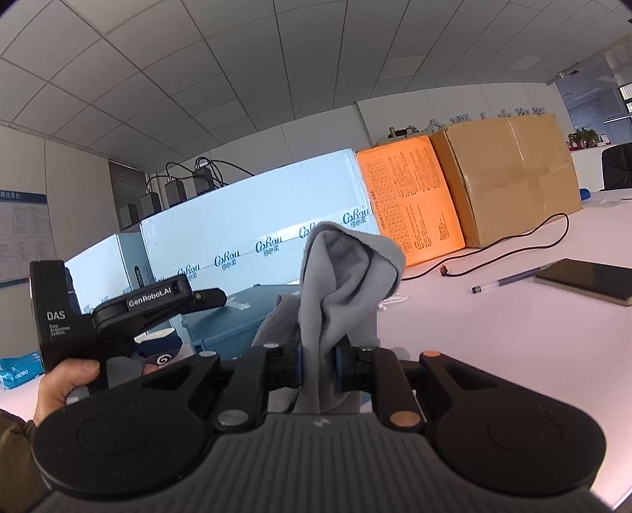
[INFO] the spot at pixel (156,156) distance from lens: 141.2 inches
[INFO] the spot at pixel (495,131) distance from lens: 22.2 inches
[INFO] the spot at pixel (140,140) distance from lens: 116.2 inches
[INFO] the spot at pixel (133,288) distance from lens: 22.4 inches
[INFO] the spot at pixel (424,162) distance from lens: 25.6 inches
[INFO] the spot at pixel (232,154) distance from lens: 166.3 inches
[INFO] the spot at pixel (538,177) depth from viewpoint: 22.5 inches
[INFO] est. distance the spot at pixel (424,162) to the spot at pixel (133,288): 29.3 inches
